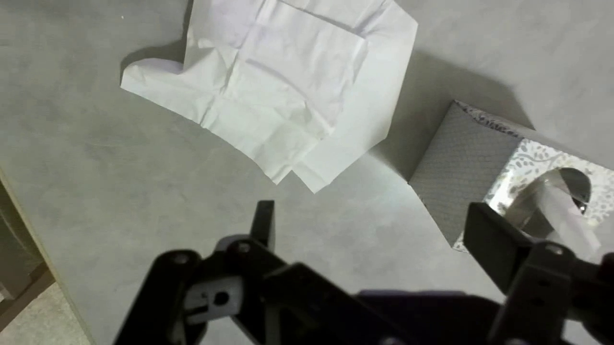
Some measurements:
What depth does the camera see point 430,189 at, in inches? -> 15.0 in.
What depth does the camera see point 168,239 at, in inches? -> 18.3 in.
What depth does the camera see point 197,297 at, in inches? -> 4.2 in.
